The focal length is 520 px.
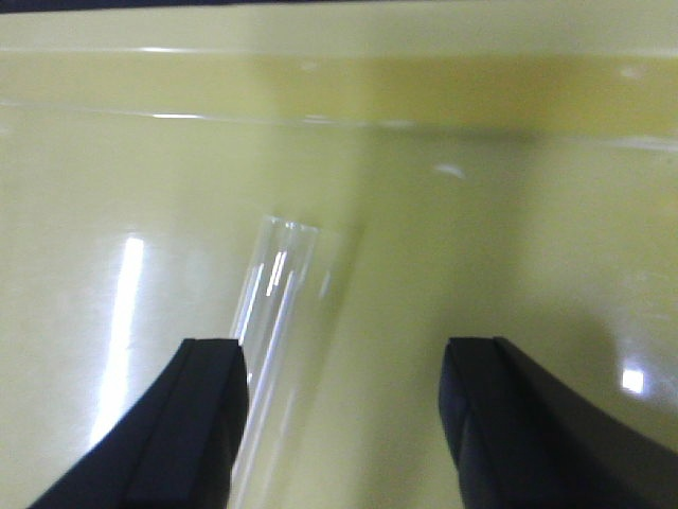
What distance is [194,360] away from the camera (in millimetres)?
100

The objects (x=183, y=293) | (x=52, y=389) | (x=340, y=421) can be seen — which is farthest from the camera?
(x=52, y=389)

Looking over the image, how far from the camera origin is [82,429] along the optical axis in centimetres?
20.5

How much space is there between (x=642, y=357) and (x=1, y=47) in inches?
9.14

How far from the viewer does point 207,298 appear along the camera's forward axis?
18.7 cm

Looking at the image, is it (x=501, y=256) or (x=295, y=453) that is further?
(x=295, y=453)

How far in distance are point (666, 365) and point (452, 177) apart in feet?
0.244

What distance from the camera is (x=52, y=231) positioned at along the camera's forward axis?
0.217 meters

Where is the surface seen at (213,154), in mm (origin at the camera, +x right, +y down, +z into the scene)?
(-45, -30, 189)

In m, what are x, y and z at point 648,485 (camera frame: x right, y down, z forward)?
(0.038, 0.030, 0.064)

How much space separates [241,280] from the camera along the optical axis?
0.598 ft

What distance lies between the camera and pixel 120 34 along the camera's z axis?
0.556 ft

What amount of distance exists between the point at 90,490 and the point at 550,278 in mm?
122

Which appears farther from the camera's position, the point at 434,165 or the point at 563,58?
the point at 434,165

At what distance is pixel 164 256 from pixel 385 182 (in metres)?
0.088

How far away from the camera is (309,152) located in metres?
0.175

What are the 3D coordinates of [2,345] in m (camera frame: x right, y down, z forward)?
(-0.142, 0.046, 0.223)

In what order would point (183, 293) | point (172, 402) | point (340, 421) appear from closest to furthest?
point (172, 402) < point (340, 421) < point (183, 293)

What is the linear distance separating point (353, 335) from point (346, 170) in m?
0.053

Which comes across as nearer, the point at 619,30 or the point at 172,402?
the point at 172,402

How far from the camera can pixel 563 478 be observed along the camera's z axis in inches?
2.67

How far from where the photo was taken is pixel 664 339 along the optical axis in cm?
13.6

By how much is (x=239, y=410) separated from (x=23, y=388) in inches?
6.23
